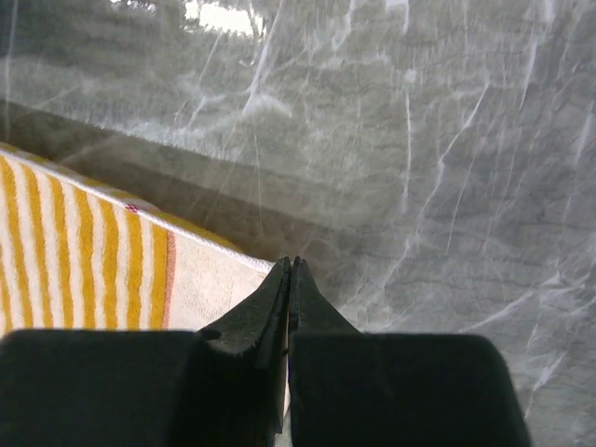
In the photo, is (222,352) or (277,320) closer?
(222,352)

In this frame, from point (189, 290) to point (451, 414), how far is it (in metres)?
0.212

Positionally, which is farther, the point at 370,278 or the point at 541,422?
the point at 541,422

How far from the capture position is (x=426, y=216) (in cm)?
18.1

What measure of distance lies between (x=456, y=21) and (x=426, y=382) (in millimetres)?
156

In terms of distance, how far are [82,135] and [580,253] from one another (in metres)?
0.261

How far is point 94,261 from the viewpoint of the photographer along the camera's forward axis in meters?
0.230

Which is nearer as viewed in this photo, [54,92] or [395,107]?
[395,107]

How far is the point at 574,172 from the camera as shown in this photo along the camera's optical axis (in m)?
0.161

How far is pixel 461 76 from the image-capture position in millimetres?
153

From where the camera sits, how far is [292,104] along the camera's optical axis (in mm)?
169

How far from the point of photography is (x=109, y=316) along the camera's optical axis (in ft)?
0.806

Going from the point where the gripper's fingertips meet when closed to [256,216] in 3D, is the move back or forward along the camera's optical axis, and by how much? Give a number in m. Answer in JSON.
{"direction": "forward", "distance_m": 0.048}

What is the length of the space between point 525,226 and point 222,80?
0.526 ft

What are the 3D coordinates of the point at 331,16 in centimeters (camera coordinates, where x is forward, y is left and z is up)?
(15.1, -1.1, 8.5)

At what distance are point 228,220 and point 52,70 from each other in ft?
0.375

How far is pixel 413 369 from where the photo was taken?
0.032 m

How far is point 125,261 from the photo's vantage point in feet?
0.738

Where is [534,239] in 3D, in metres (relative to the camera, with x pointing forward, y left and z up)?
(0.177, -0.112, -0.009)

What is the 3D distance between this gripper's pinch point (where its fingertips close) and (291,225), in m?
0.049

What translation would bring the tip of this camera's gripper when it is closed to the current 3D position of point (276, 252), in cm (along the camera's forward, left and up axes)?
(5.5, 1.1, 0.1)

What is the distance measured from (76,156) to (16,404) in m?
0.204

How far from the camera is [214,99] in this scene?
6.84 inches

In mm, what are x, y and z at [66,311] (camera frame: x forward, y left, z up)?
(252, 166, -63)

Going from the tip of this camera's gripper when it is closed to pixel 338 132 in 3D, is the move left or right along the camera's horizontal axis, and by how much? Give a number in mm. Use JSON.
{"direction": "right", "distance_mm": 21}

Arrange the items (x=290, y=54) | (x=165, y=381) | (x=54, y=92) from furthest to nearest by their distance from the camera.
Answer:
(x=54, y=92) → (x=290, y=54) → (x=165, y=381)

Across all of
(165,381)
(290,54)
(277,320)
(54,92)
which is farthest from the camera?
(54,92)
